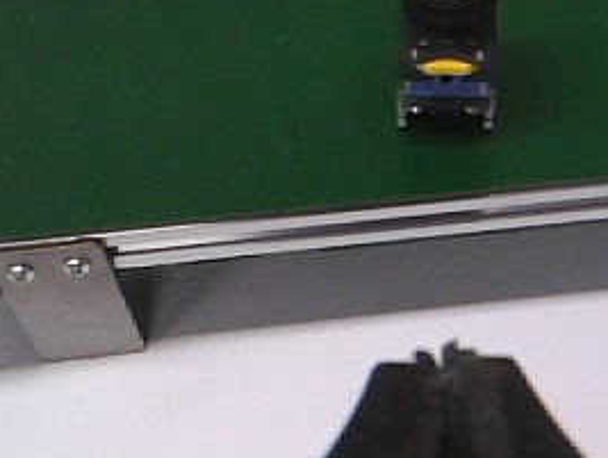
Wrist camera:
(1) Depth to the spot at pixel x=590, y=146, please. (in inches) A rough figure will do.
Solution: Maybe 13 inches.
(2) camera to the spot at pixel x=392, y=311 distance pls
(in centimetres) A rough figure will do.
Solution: Depth: 38 centimetres.
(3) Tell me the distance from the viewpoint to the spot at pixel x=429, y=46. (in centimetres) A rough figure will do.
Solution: The depth is 32 centimetres.
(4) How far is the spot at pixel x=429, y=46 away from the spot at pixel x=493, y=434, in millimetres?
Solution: 230 millimetres or so.
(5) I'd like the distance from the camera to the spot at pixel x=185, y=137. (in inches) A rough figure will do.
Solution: 13 inches from the camera.
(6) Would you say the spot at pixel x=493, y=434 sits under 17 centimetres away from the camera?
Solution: yep
